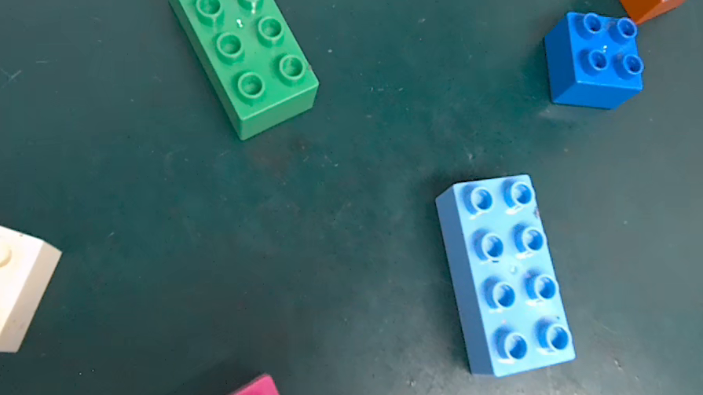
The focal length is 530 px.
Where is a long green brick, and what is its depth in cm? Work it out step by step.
Location: (261, 74)
Endpoints: (197, 57), (281, 13)
Apparent size = √((281 − 197)² + (57 − 13)²) = 95 px
Physical size ≈ 3.3 cm
Depth = focal length × physical size ÷ apparent size = 530 × 3.3 ÷ 95 = 18.4 cm
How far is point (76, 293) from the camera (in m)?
0.17
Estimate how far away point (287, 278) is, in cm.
18.6
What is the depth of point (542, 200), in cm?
21.3
